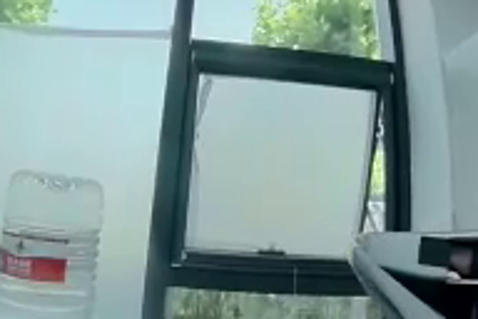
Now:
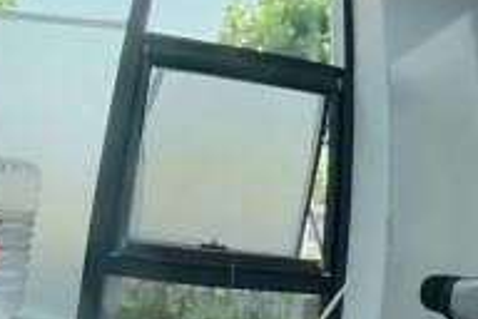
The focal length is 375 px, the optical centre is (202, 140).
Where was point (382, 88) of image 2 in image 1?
[436, 80]
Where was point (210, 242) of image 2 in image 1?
[268, 249]
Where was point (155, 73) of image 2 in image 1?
[203, 80]
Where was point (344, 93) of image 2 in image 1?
[397, 88]
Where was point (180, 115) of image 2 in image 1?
[231, 121]
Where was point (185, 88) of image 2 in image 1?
[234, 93]
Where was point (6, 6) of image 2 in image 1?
[40, 22]
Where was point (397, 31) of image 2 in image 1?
[446, 21]
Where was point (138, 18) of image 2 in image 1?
[182, 26]
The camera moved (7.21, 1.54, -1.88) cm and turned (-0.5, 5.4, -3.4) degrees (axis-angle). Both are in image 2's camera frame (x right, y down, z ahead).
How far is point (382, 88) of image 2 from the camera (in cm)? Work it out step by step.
Same point in image 1: (436, 80)
Lens distortion: too large to triangulate
Depth by eye ≈ 141.8 cm
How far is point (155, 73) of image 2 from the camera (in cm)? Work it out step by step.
Same point in image 1: (203, 80)
Lens distortion: small
Without the rotation = (203, 80) rotated by (0.5, -5.4, 3.4) degrees = (171, 76)
Parallax in x = 171 - 155 = 16 px
Pixels from centre = 171 - 202 = -31 px
Depth = (focal length * move right - pixels from centre * move ahead) / parallax = (375 * 7.21 - (-31) * (-1.88)) / 16 = (2703.75 - 58.28) / 16 = 2645.47 / 16 = 165.3 cm
